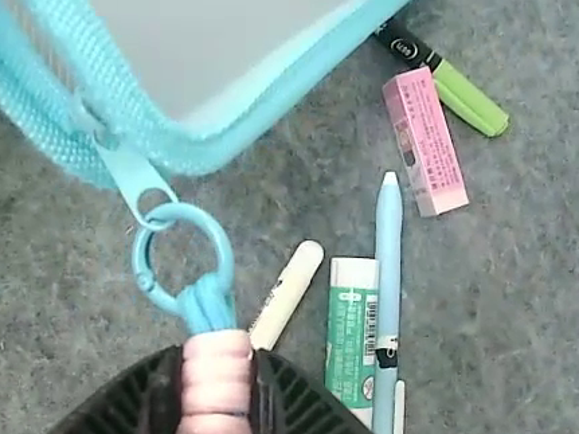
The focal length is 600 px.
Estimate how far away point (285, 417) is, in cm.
11.0
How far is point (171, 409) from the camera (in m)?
0.12
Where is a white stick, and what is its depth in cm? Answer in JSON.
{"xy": [286, 294], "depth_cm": 25.0}
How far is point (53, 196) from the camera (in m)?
0.24
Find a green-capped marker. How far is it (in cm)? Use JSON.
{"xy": [468, 102], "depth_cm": 26.7}
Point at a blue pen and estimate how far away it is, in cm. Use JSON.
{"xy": [390, 212], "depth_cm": 26.1}
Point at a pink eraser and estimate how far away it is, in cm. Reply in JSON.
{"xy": [411, 98], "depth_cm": 25.7}
